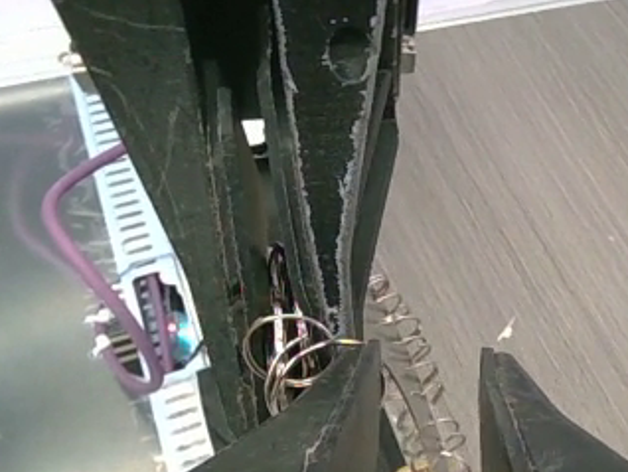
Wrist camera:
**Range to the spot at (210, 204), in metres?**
~0.140 m

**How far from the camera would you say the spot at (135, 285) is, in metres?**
~0.558 m

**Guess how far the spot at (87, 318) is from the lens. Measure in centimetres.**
~53.9 cm

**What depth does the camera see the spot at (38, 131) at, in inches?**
~25.3 in

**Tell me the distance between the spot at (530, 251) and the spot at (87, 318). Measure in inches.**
~12.5 in

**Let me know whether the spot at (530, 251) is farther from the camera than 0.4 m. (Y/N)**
Y

